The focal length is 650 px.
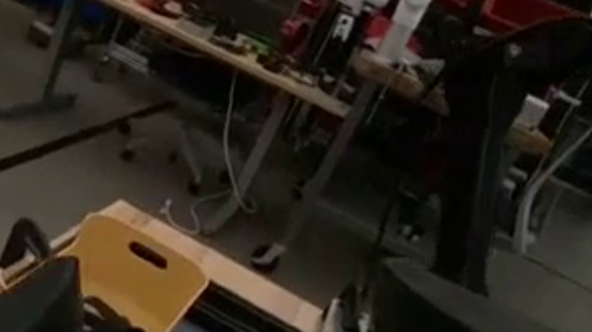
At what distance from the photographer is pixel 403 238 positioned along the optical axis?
10.156 ft

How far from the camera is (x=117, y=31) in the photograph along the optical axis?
4.013 metres

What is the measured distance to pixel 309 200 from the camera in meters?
2.777

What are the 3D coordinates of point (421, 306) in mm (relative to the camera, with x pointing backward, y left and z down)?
(-94, -17, 20)

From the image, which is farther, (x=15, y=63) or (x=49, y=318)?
(x=15, y=63)

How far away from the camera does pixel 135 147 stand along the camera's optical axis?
3.428m

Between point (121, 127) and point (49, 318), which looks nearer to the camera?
point (49, 318)

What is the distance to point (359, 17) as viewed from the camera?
2.729 meters

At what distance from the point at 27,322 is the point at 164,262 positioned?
0.610 m

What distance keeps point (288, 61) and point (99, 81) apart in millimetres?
1698

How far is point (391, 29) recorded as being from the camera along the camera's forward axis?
263.3 cm

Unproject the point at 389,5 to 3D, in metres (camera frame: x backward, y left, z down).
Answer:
(-2.661, -0.349, -0.627)

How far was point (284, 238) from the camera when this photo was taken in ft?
9.561

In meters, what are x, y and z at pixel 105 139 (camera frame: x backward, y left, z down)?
(-3.359, 1.012, -0.140)

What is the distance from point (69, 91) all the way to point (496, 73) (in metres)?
3.500

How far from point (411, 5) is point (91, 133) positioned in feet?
5.772

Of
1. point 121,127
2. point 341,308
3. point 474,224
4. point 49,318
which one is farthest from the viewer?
point 121,127

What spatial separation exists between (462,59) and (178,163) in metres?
2.945

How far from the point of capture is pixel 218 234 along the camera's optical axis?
9.579 feet

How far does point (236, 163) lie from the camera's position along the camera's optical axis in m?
3.582

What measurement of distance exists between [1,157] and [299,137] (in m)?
1.724

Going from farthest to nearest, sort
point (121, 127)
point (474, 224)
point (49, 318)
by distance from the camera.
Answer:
point (121, 127)
point (474, 224)
point (49, 318)
